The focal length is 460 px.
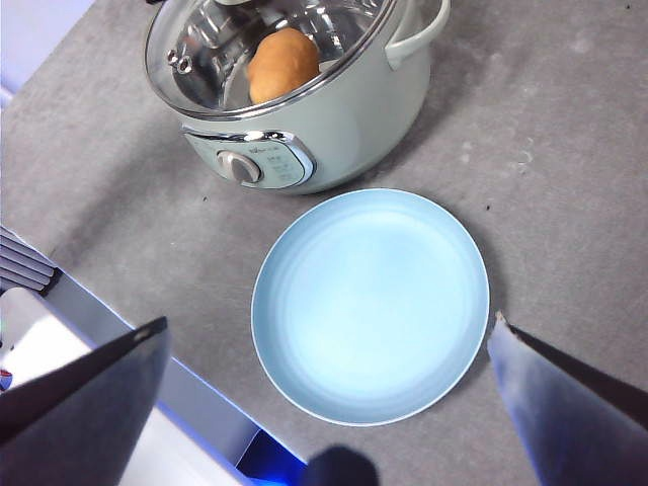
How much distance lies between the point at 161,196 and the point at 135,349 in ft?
1.523

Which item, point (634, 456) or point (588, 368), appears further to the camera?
point (588, 368)

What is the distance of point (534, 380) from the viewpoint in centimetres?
10.8

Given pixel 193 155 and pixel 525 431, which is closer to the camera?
pixel 525 431

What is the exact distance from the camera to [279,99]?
0.336 m

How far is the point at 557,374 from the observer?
100 mm

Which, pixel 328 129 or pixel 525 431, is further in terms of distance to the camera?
pixel 328 129

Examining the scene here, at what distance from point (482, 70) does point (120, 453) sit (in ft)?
1.495

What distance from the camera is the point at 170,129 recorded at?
0.581m

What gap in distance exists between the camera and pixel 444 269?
1.238ft

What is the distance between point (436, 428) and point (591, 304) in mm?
146

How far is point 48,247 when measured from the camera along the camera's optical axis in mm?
568

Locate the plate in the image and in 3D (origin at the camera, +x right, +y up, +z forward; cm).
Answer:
(370, 304), at (3.3, -5.4, 39.1)

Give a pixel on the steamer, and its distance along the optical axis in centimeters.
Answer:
(344, 132), 37.5 centimeters

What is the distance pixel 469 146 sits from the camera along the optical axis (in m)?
0.425

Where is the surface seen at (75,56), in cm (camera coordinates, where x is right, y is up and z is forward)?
(-41.2, 29.8, 73.6)

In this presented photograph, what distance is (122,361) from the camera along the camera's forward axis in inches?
4.00

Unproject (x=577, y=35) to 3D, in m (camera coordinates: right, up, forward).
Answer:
(0.231, 0.194, 0.431)

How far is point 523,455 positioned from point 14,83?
152.4 cm

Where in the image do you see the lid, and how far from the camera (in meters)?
(203, 51), 0.433 meters

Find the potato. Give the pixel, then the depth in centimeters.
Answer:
[284, 63], 40.1 centimeters
